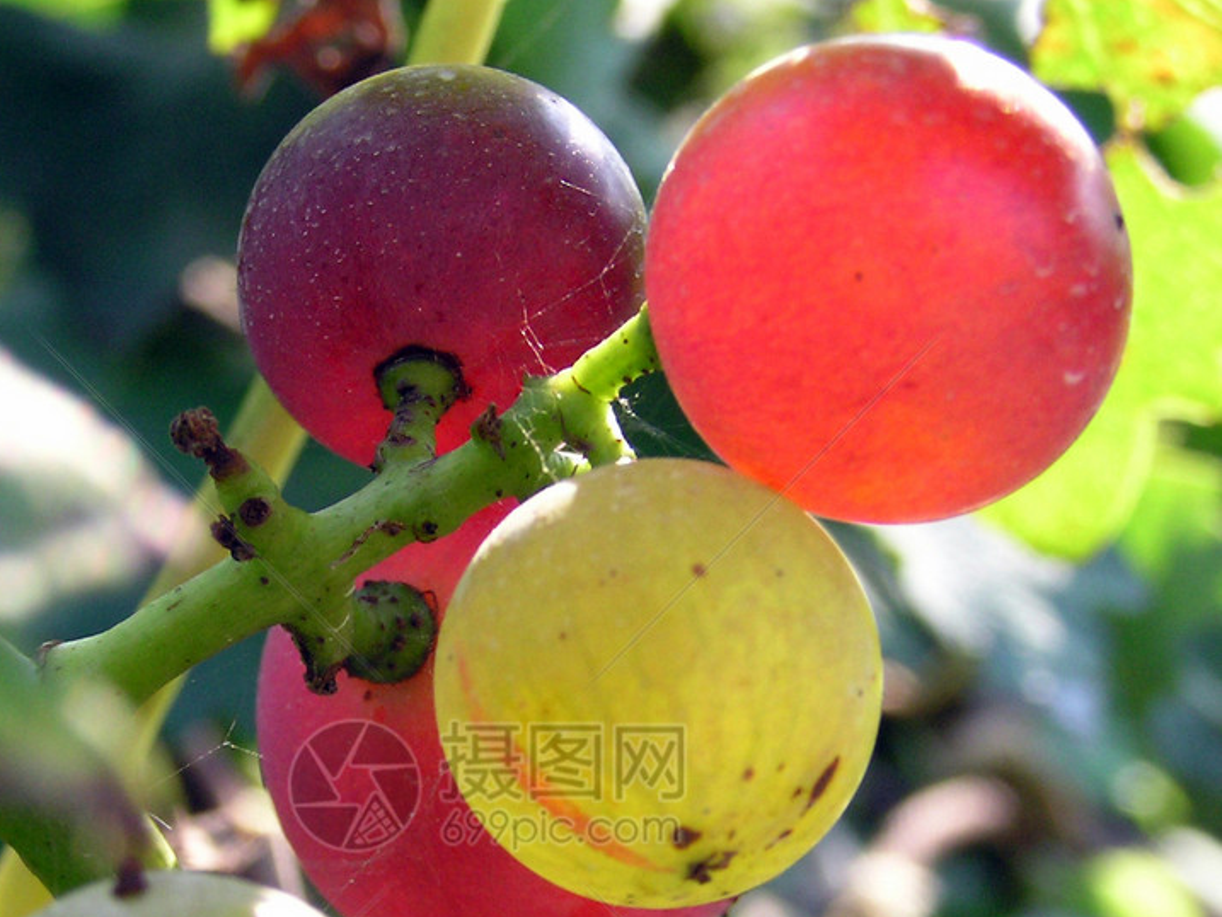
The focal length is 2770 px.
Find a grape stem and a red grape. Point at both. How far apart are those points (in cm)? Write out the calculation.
Grape stem: pixel (232, 612), depth ≈ 10.5 cm
Red grape: pixel (887, 278), depth ≈ 10.1 cm
Offset in the image plane ≈ 2.7 cm
Depth offset = 10.5 - 10.1 = 0.4 cm
Distance = √(offset in the image plane² + depth offset²) = √(2.7² + 0.4²) = 2.7 cm
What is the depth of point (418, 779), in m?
0.12
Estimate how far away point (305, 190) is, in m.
0.12
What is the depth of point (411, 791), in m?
0.12
